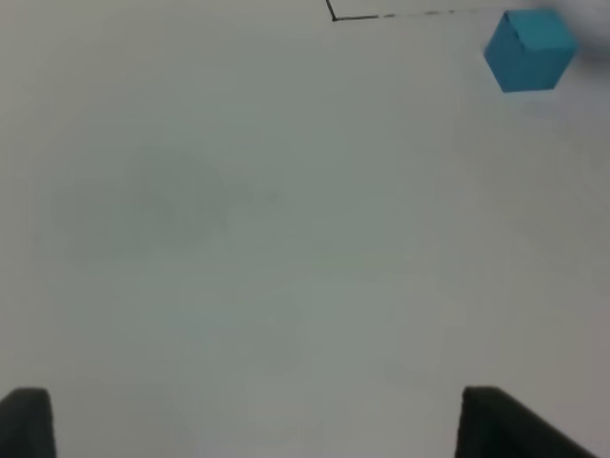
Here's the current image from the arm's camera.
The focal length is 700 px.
Where does the blue block located at <531, 50> sit, left or right, with respect to the gripper? Answer: right
How much further along its pointing direction must the tool tip go to reach the level of the blue block located at <531, 50>? Round it. Answer: 14 inches
